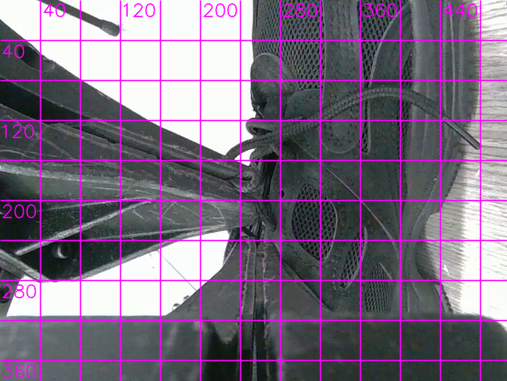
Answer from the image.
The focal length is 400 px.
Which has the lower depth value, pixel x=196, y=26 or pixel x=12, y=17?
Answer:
That would be pixel x=196, y=26.
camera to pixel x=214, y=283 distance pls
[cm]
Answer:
It's roughly 9.5cm from the lens.
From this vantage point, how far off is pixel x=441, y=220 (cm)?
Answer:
Close to 19.5cm.
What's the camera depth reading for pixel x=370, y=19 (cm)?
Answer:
About 14.0cm.
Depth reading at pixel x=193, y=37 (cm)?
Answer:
37.7cm, roughly.
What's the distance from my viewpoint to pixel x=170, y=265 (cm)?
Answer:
I'd say 71.6cm.
